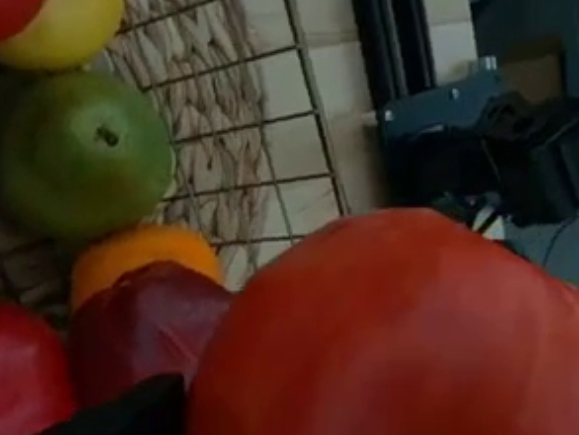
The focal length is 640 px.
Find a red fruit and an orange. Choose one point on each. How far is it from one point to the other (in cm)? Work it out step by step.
Red fruit: at (419, 416), depth ≈ 7.9 cm
Orange: at (151, 244), depth ≈ 30.2 cm
Offset across the image ≈ 11.3 cm
Depth offset = 30.2 - 7.9 = 22.3 cm
Straight-line distance = √(offset across the image² + depth offset²) = √(11.3² + 22.3²) = 25.0 cm
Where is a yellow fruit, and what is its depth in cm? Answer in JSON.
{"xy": [68, 32], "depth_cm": 26.3}
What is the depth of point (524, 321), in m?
0.085
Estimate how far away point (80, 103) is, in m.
0.246
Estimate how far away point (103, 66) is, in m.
0.341
